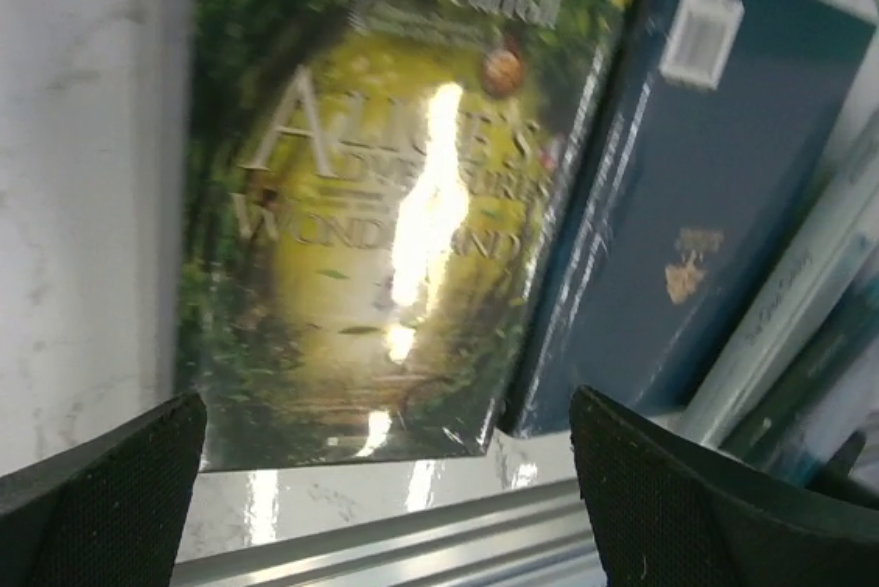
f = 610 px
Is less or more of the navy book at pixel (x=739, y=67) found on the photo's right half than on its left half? more
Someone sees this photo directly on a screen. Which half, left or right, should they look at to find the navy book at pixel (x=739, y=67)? right
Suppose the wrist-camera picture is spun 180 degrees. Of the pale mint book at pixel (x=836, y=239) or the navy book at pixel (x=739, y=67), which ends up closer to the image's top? the pale mint book
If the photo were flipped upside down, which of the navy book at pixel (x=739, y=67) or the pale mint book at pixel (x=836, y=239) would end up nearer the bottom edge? the navy book
